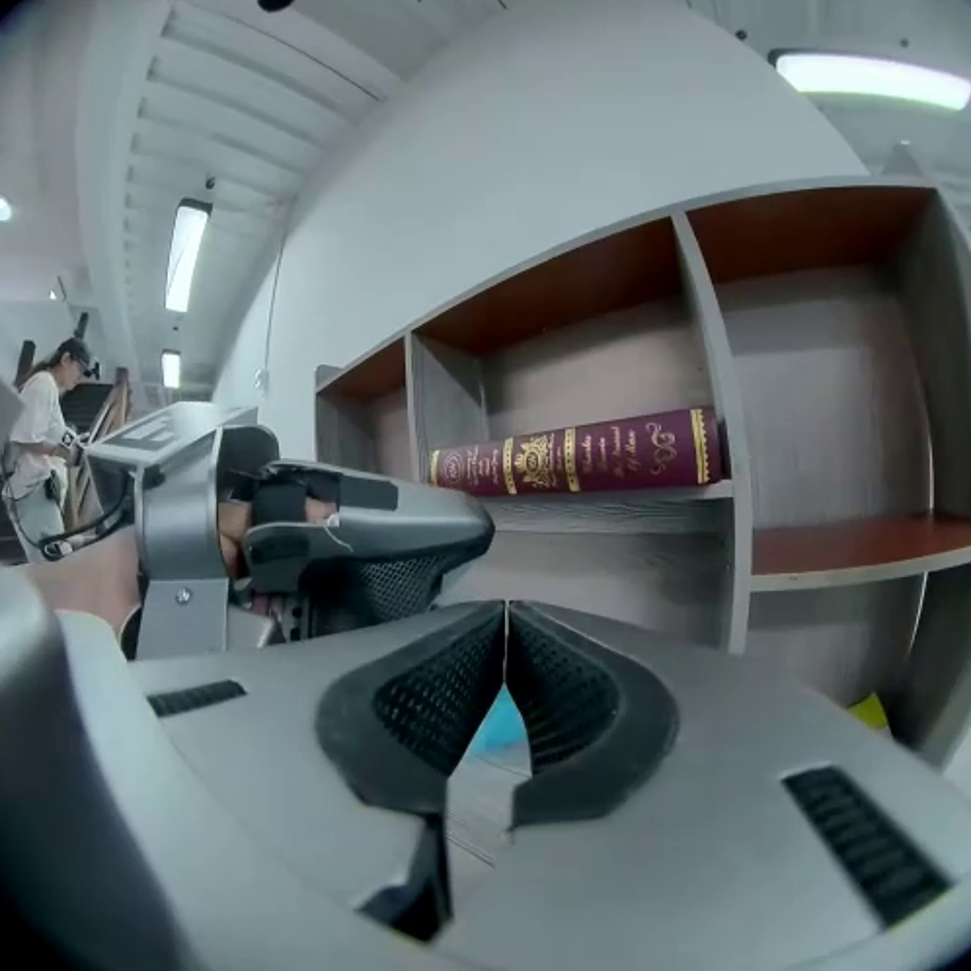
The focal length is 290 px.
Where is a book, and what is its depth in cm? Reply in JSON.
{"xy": [661, 449], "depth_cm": 15.5}
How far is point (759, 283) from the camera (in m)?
0.23
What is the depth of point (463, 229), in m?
0.47
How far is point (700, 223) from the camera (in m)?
0.17
